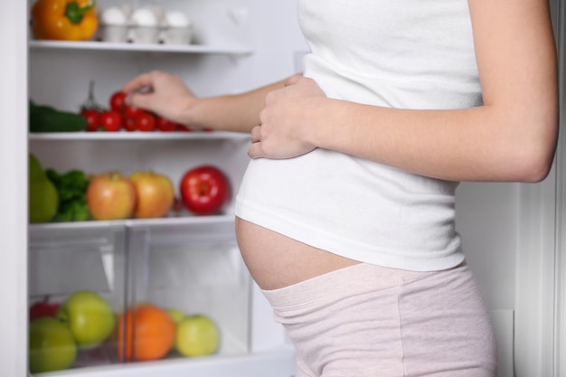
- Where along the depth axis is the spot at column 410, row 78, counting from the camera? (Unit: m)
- 1.11 m.
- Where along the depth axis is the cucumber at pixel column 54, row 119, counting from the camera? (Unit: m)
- 1.72 m.
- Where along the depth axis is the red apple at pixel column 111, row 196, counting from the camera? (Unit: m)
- 1.77 m.
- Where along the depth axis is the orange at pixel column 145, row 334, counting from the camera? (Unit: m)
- 1.77 m.
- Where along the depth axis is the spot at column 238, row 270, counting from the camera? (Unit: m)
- 1.82 m.
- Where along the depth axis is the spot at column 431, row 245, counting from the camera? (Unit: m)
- 1.12 m.
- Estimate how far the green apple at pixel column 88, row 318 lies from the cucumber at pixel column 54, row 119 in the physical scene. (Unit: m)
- ~0.28 m
